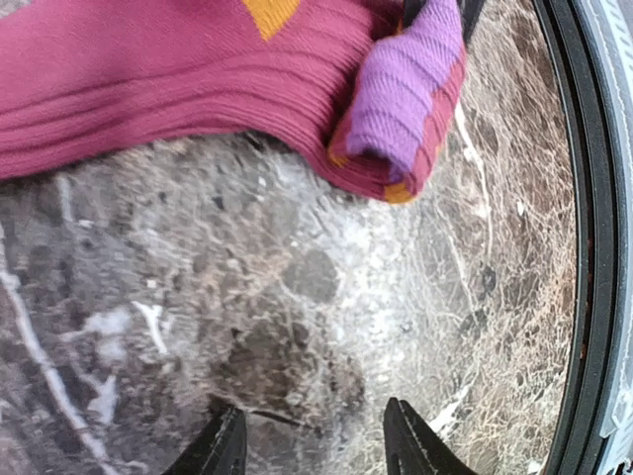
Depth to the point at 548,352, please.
~4.9 in

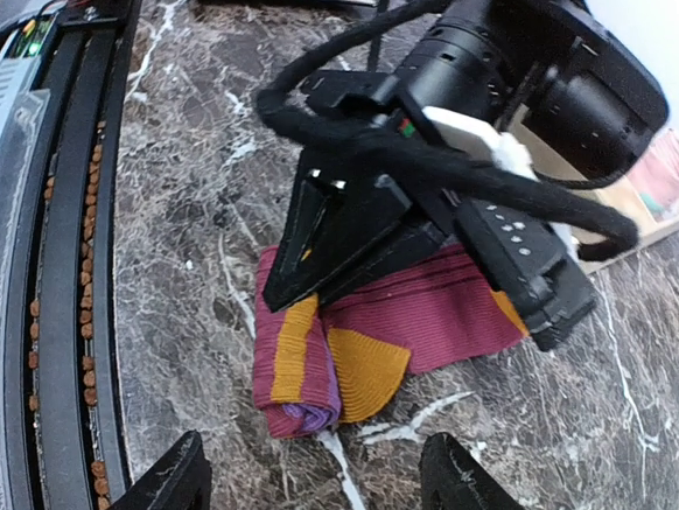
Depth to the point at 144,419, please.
~6.0 in

